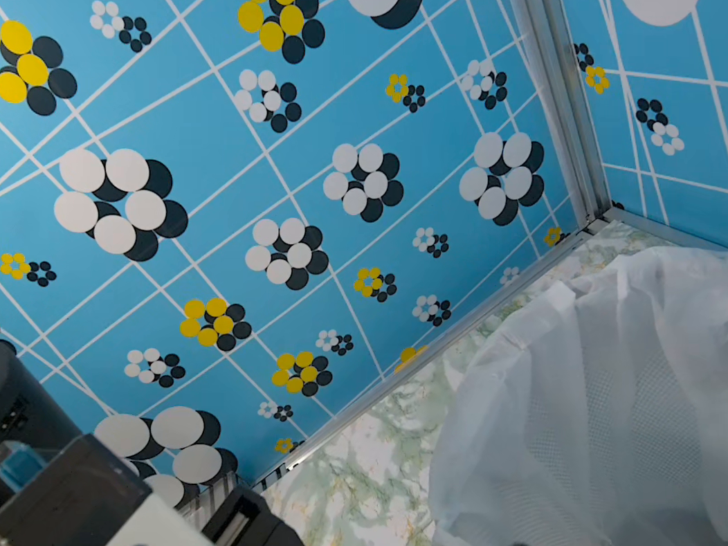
### If you measured straight from the surface at (432, 417) to the surface at (98, 81) with a ruler, what would you get? Reply in plain English.
The distance of the surface at (432, 417) from the surface at (98, 81) is about 55.0 cm.

### If you measured straight from the surface at (109, 410) to the surface at (261, 243) with a ruler, what would you get? Reply in plain English.
The distance of the surface at (109, 410) from the surface at (261, 243) is about 31.7 cm.

### If you measured straight from the surface at (210, 202) to the surface at (491, 437) with a ruler, what would you get? Reply in plain English.
The distance of the surface at (210, 202) from the surface at (491, 437) is about 43.4 cm.

### What depth does the camera see the surface at (109, 410) at? Reply in plain English.
The surface at (109, 410) sits 62.0 cm from the camera.

### depth of the surface at (432, 417)
Reply in plain English.
The surface at (432, 417) lies at roughly 62.7 cm from the camera.

### Camera distance of the surface at (261, 243)? Reply in plain English.
The camera sees the surface at (261, 243) at a depth of 61.4 cm.

